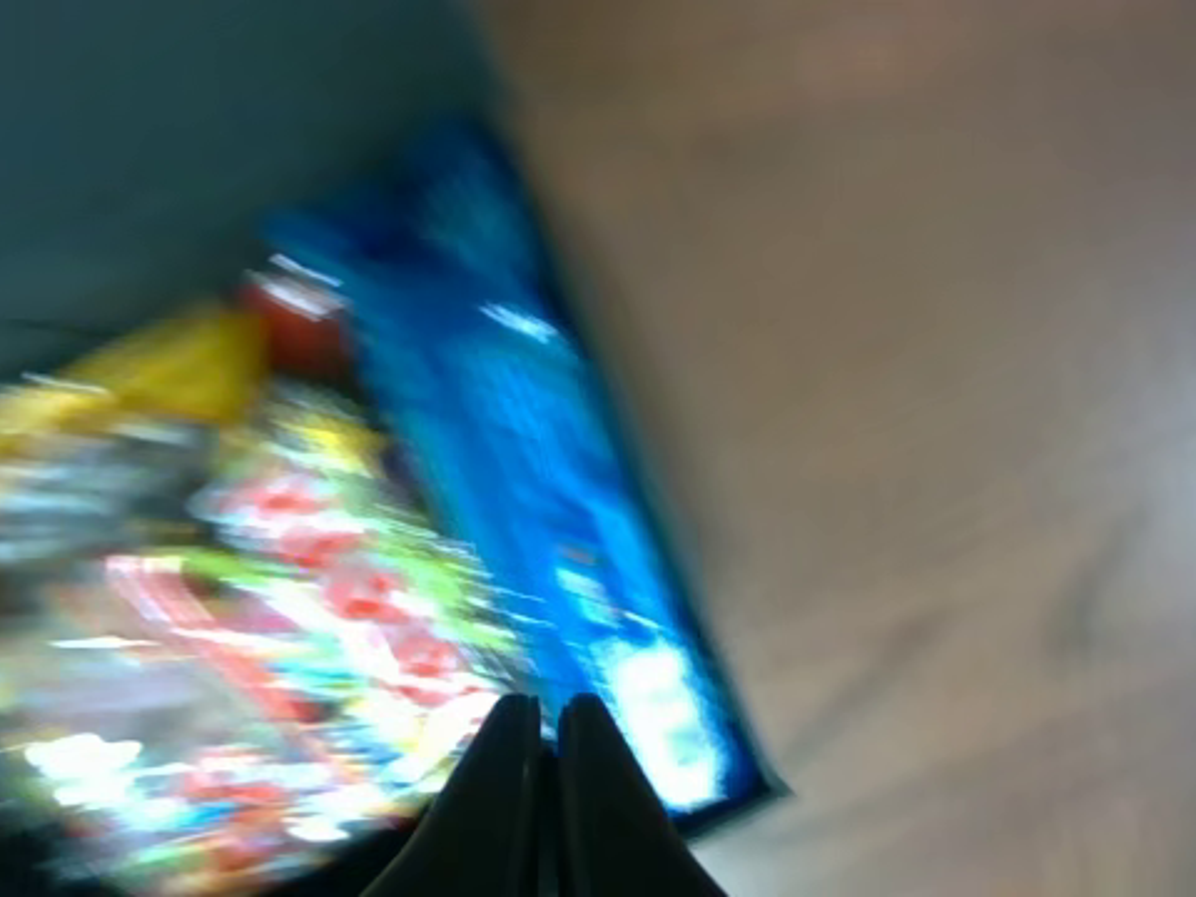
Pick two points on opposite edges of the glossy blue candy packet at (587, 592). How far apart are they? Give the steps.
True size ≈ 16.7 cm
Opposite edges: (378, 181), (701, 816)
Apparent size = sqrt((701 - 378)^2 + (816 - 181)^2) = 712 px
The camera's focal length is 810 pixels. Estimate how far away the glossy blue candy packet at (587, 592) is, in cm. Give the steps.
Distance from the camera = focal length * true size / apparent size = 810 * 16.7 / 712 = 19.0 cm
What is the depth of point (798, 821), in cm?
29.1
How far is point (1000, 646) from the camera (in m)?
0.294
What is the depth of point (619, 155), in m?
0.258
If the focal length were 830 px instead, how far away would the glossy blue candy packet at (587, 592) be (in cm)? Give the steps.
Distance from the camera = focal length * true size / apparent size = 830 * 16.7 / 712 = 19.5 cm
